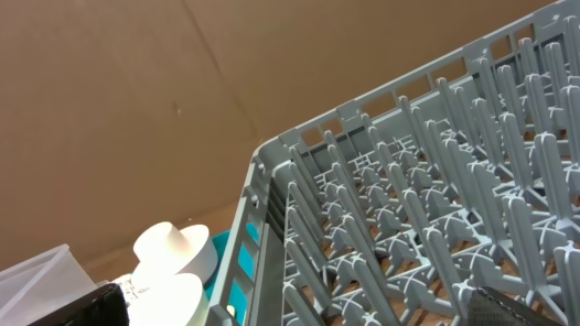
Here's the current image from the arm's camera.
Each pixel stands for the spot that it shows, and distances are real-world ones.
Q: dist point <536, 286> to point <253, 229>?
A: Approximately 0.284 metres.
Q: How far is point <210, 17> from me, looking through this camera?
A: Approximately 0.545 metres.
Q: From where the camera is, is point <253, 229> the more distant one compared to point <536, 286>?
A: Yes.
